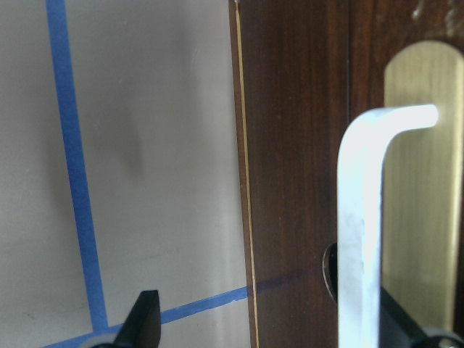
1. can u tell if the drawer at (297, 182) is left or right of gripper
right
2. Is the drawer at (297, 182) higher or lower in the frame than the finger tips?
higher
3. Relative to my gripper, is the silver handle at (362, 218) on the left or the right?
right
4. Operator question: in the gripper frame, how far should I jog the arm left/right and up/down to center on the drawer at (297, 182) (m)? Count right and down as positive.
(0.024, -0.049)
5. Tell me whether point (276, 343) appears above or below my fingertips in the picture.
below
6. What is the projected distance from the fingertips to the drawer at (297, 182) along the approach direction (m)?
0.041
